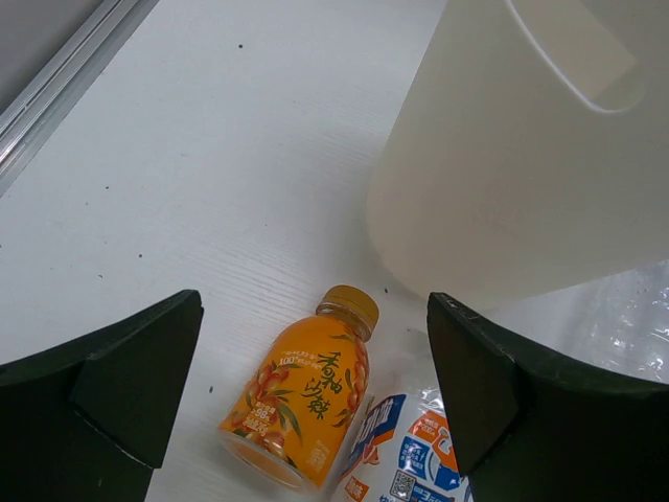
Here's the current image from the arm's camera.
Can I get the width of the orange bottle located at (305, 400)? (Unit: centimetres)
6cm
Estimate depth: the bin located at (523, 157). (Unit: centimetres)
16cm
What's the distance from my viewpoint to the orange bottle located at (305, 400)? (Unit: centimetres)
21cm
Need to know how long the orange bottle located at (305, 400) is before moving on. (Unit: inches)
5in
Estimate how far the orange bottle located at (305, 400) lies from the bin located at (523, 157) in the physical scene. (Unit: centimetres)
15cm
